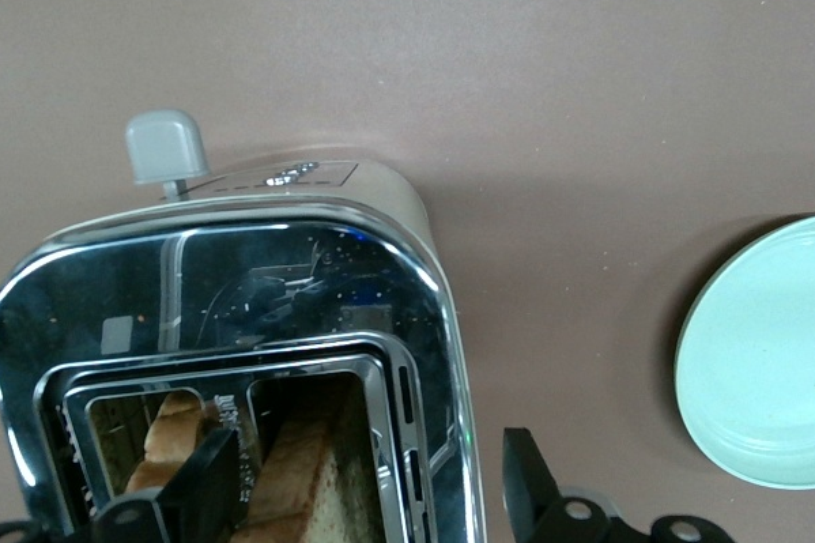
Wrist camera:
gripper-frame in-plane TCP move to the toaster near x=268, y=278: 1.2 in left, then 2.1 in up.
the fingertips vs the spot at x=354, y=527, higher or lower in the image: Higher.
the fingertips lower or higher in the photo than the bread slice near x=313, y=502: Higher.
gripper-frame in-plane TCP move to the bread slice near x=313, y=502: 0.7 in left, then 0.6 in down.
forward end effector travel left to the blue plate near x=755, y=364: 7.7 in.
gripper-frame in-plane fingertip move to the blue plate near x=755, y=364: 10.0 in right, then 1.4 in down.
